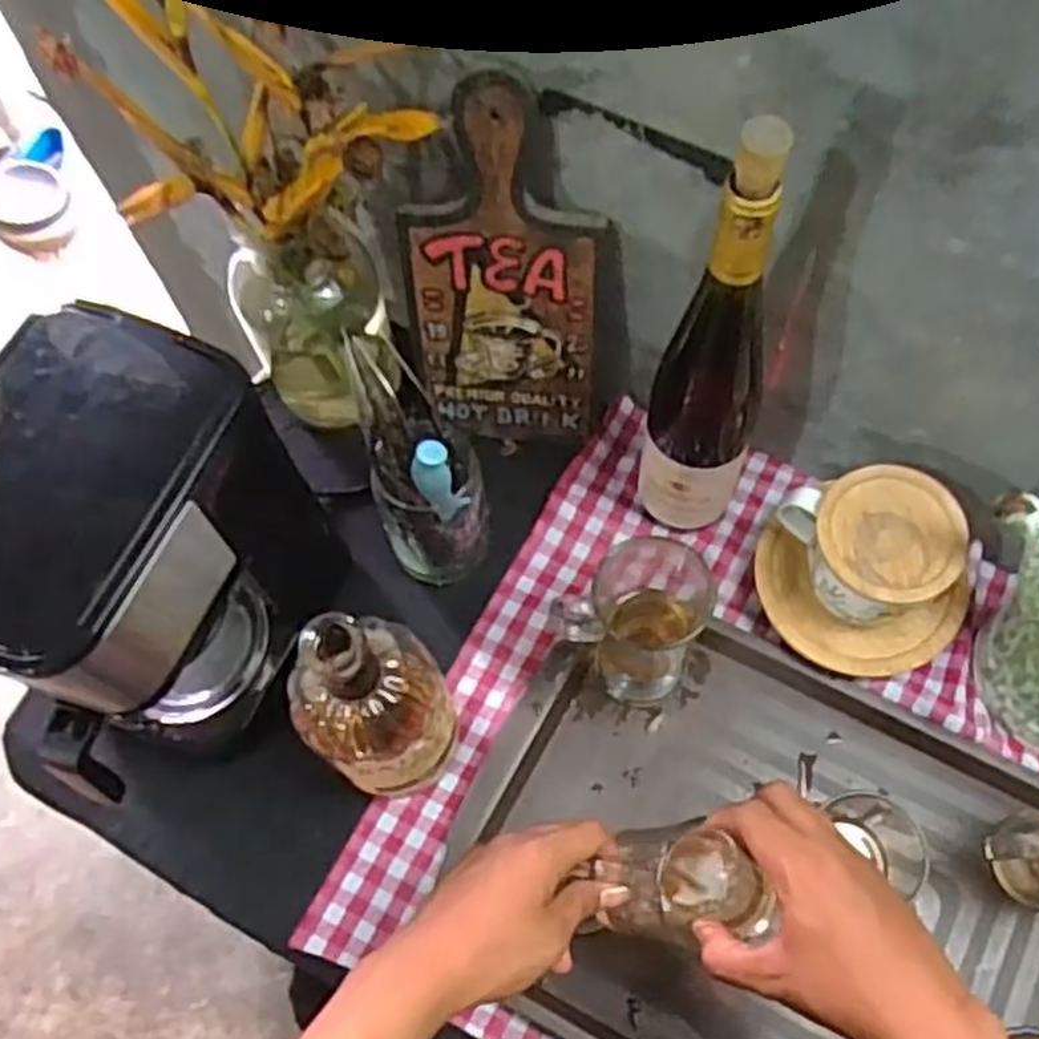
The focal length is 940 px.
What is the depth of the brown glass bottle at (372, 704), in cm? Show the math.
Edge pixels: (373, 617), (374, 796)
Real size ~ 11.3 cm
Size in pixels = sqrt((374 - 373)**2 + (796 - 617)**2) = 179 px
Depth = focal length * real size / size in pixels = 940 * 11.3 / 179 = 59.3 cm
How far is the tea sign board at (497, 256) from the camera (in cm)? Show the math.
Edge pixels: (492, 70), (522, 441)
Real size ~ 26.2 cm
Size in pixels = sqrt((522 - 492)**2 + (441 - 70)**2) = 372 px
Depth = focal length * real size / size in pixels = 940 * 26.2 / 372 = 66.2 cm
